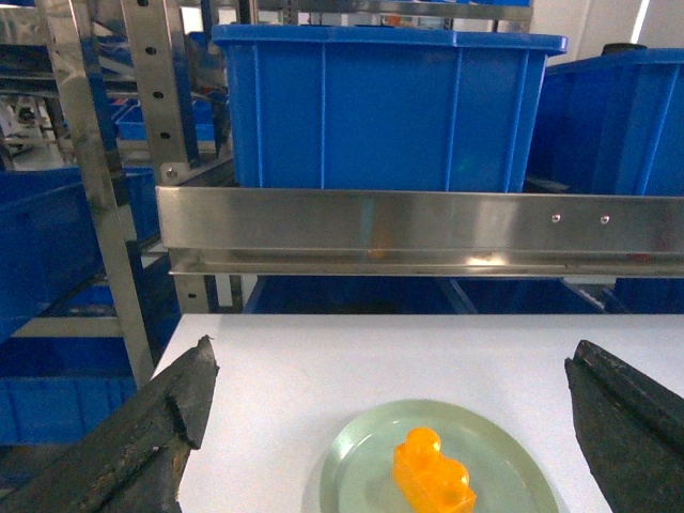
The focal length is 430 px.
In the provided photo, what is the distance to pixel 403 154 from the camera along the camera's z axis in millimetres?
450

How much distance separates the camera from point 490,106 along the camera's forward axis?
1.421 ft

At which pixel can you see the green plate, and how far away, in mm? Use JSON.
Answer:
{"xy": [353, 459], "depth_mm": 368}

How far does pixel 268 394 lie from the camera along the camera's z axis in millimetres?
436

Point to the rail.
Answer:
[429,230]

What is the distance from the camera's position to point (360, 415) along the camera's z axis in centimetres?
39.7

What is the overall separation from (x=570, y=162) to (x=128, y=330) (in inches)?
26.89

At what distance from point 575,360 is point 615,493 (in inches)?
1.10

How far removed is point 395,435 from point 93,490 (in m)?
0.360

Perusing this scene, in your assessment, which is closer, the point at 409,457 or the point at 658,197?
the point at 409,457

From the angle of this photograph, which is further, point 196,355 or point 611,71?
point 611,71

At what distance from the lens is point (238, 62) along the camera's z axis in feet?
1.369

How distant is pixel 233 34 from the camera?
0.403 m

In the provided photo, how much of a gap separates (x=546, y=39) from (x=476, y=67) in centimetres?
7.2

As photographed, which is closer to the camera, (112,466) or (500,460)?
(112,466)

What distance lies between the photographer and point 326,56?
0.412 meters

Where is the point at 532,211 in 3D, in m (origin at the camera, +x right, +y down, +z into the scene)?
(0.205, -0.061, 0.472)

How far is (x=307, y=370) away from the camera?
0.470 metres

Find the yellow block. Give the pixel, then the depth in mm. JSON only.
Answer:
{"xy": [433, 475], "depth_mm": 309}

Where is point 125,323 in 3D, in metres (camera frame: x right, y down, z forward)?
(-0.340, 0.088, 0.656)
